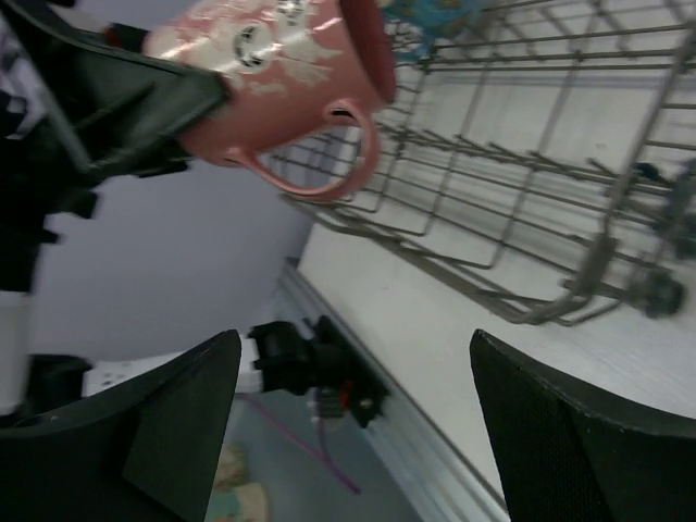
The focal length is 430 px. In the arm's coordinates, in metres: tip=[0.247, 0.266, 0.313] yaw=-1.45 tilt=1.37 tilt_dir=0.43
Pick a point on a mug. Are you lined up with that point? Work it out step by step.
Mug: pixel (306, 65)
Going straight down, the gripper lands at: (690, 366)
Gap right in the picture ~ -0.016 m
Gap up in the picture ~ 0.116 m
Picture right, in the arm's axes = (cos(yaw), sin(yaw)) = (cos(-1.45), sin(-1.45)) = (0.121, -0.993)
Picture up, in the arm's axes = (-sin(yaw), cos(yaw)) = (0.993, 0.121)
Move = gap right * picture right + gap up * picture up = -0.016 * (0.121, -0.993) + 0.116 * (0.993, 0.121) = (0.113, 0.030) m
New position = tip + move = (0.247, 0.266) + (0.113, 0.030) = (0.360, 0.296) m
Length of the move = sqrt(0.113**2 + 0.030**2) = 0.117 m
Lined up (within 0.02 m)? 0.117 >= 0.02, so no
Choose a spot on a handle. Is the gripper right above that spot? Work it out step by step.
Handle: pixel (356, 178)
Going straight down, the gripper lands at: (690, 366)
Gap right in the picture ~ -0.030 m
Gap up in the picture ~ 0.077 m
Picture right, in the arm's axes = (cos(yaw), sin(yaw)) = (cos(-1.45), sin(-1.45)) = (0.121, -0.993)
Picture up, in the arm's axes = (-sin(yaw), cos(yaw)) = (0.993, 0.121)
Move = gap right * picture right + gap up * picture up = -0.030 * (0.121, -0.993) + 0.077 * (0.993, 0.121) = (0.073, 0.039) m
New position = tip + move = (0.247, 0.266) + (0.073, 0.039) = (0.320, 0.305) m
Length of the move = sqrt(0.073**2 + 0.039**2) = 0.083 m
Lined up (within 0.02 m)? 0.083 >= 0.02, so no
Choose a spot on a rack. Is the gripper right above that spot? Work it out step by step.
Rack: pixel (513, 168)
Going straight down, the gripper lands at: (690, 366)
Gap right in the picture ~ -0.113 m
Gap up in the picture ~ 0.216 m
Picture right, in the arm's axes = (cos(yaw), sin(yaw)) = (cos(-1.45), sin(-1.45)) = (0.121, -0.993)
Picture up, in the arm's axes = (-sin(yaw), cos(yaw)) = (0.993, 0.121)
Move = gap right * picture right + gap up * picture up = -0.113 * (0.121, -0.993) + 0.216 * (0.993, 0.121) = (0.201, 0.138) m
New position = tip + move = (0.247, 0.266) + (0.201, 0.138) = (0.448, 0.404) m
Length of the move = sqrt(0.201**2 + 0.138**2) = 0.244 m
Lined up (within 0.02 m)? 0.244 >= 0.02, so no
